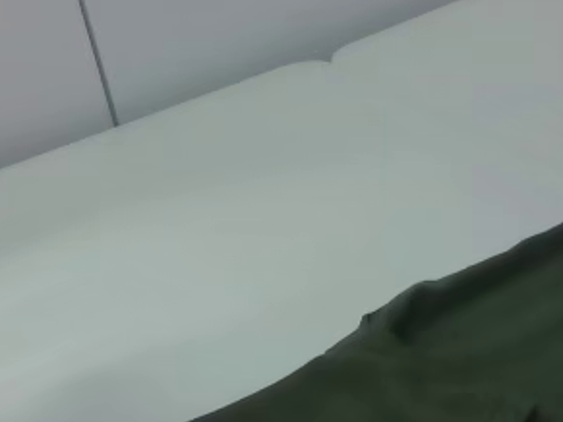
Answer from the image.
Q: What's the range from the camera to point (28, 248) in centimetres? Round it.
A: Roughly 68 centimetres.
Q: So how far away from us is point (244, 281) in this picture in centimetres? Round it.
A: Roughly 60 centimetres.
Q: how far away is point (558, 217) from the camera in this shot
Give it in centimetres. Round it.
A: Roughly 59 centimetres.
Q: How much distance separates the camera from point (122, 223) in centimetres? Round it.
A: Roughly 69 centimetres.
